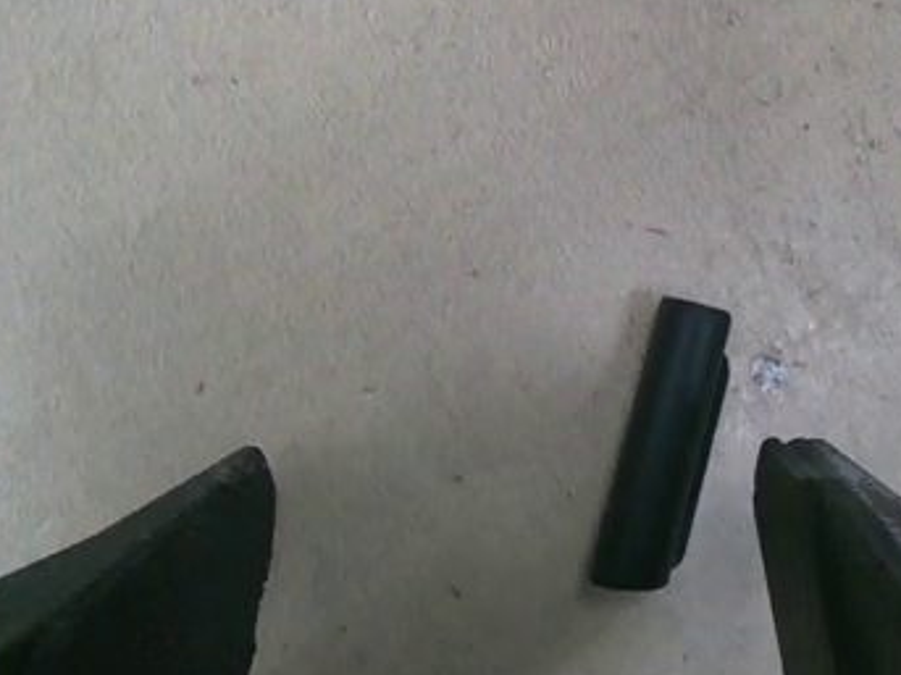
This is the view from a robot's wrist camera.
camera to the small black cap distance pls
about 164 millimetres
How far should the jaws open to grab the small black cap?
about 13 millimetres
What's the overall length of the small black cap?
about 43 millimetres
